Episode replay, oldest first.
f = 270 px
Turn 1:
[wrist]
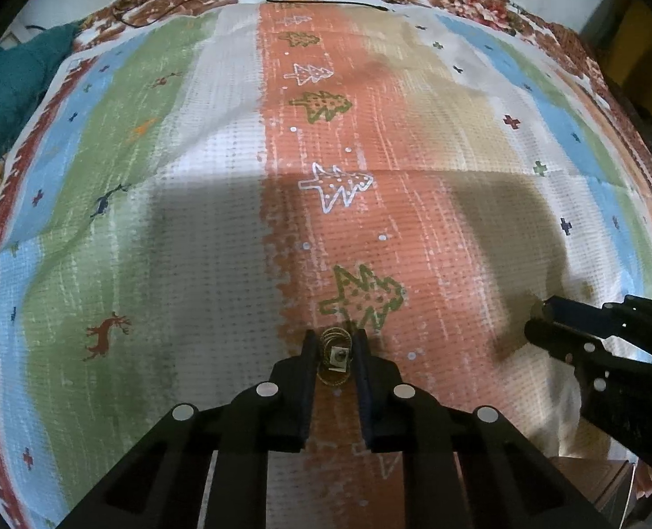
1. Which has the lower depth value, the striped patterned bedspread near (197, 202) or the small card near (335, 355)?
the small card
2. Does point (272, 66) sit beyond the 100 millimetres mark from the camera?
yes
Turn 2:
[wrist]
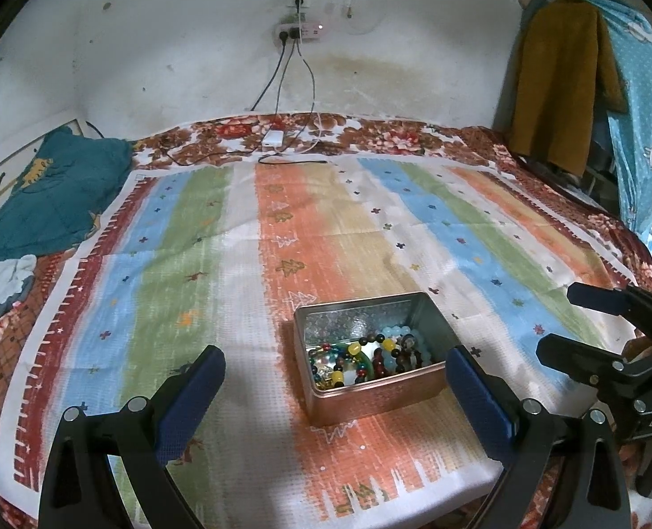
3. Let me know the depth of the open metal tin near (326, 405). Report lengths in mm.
around 190 millimetres
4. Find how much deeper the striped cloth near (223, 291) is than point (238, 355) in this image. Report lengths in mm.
around 77 millimetres
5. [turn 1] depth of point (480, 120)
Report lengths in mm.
around 192 millimetres
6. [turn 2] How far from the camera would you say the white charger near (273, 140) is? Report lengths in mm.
around 881 millimetres
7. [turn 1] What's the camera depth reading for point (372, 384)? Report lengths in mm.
around 80 millimetres
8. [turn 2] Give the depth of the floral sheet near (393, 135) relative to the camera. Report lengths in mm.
around 989 millimetres
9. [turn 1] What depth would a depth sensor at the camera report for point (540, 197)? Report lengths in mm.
around 169 millimetres
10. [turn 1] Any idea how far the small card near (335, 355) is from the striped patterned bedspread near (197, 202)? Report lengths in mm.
around 110 millimetres
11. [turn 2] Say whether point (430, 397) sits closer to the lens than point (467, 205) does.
yes
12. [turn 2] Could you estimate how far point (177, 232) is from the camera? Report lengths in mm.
around 456 millimetres
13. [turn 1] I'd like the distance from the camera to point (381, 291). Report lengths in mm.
around 132 millimetres
